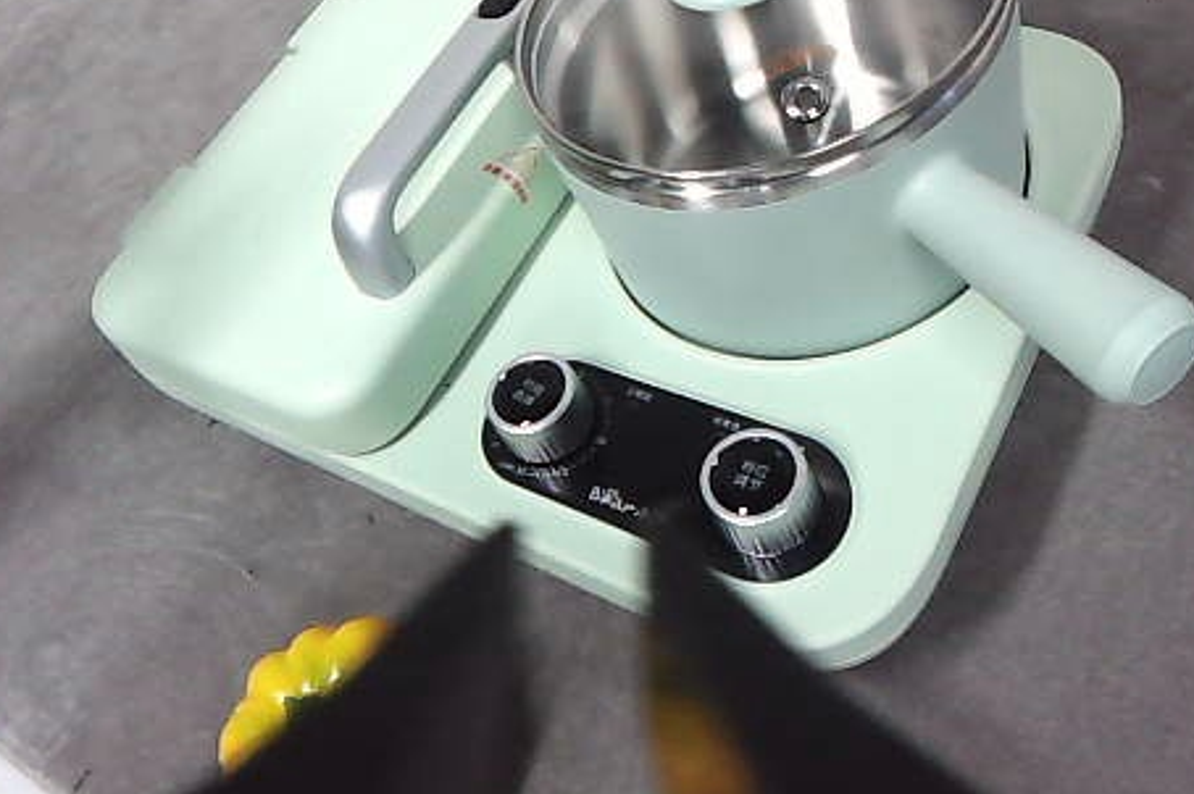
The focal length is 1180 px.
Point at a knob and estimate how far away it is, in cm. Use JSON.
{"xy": [540, 414], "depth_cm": 39.3}
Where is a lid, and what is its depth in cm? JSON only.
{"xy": [779, 11], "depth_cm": 35.0}
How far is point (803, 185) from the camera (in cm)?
32.8
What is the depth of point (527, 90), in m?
0.39
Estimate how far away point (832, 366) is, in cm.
38.6
